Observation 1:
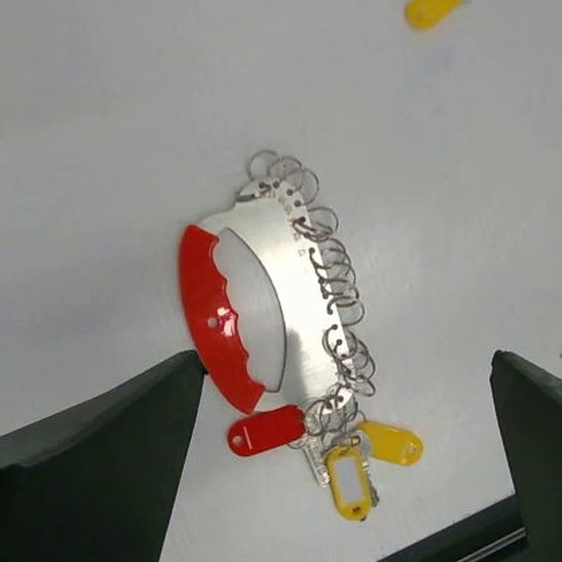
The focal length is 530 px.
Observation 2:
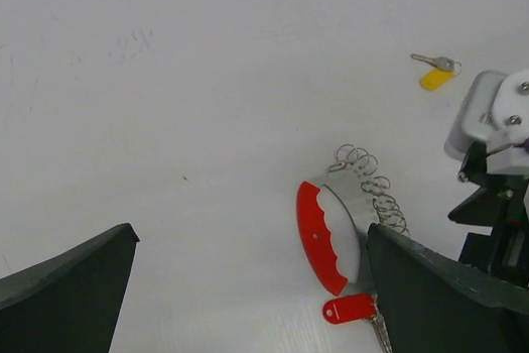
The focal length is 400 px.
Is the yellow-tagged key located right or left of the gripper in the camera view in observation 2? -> right
